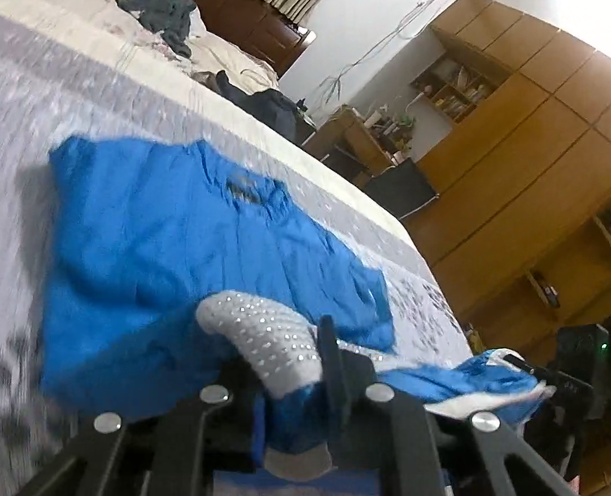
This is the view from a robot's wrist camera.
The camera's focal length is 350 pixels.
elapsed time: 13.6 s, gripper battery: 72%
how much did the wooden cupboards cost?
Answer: can't tell from the photo
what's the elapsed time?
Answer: 13.6 s
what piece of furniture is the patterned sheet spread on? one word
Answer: bed
Judging by depth only, is the spot @ (265, 331) nearer to the viewer than the spot at (363, 169)? Write 1 for yes and 0 for no.
Answer: 1
Tell me the depth offset from the large blue garment @ (180, 235) to the spot at (98, 112). Answer in a sentence.
Answer: How much farther the spot at (98, 112) is than the large blue garment @ (180, 235) from the camera: 7cm.
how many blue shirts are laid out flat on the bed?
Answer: just one
